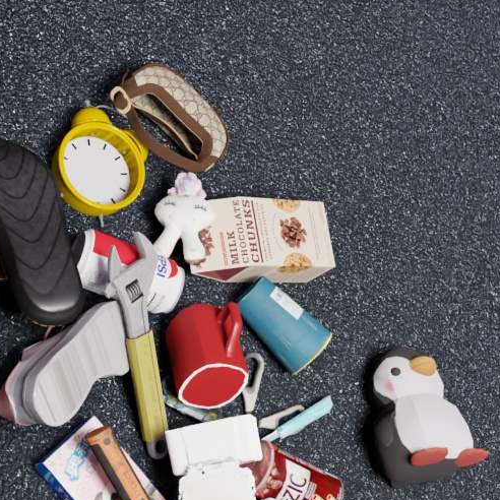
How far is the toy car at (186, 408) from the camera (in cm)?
115.9
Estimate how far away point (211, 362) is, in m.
1.09
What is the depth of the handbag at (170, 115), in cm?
121.4
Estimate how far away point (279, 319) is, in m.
1.20
